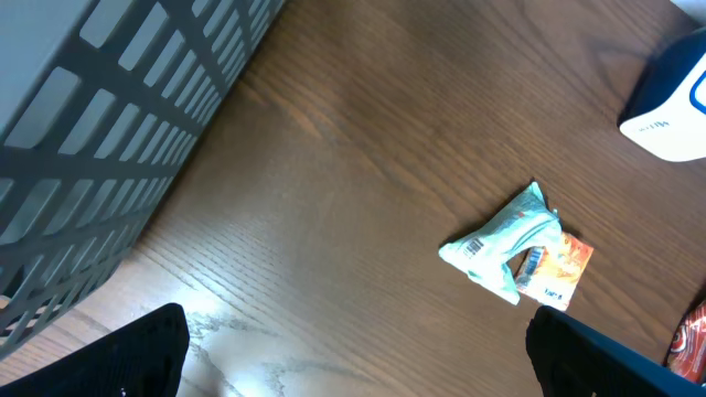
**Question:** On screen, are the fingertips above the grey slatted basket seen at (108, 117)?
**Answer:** No.

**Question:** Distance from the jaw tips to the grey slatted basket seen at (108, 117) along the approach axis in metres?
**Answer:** 0.069 m.

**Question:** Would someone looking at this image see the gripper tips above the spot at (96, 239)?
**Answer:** No.

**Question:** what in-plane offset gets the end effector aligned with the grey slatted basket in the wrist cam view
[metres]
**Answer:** Left: 0.097 m, then up: 0.040 m.

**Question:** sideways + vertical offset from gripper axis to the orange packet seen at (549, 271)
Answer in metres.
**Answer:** Right: 0.195 m, then down: 0.150 m.

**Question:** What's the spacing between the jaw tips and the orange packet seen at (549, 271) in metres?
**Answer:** 0.328 m.

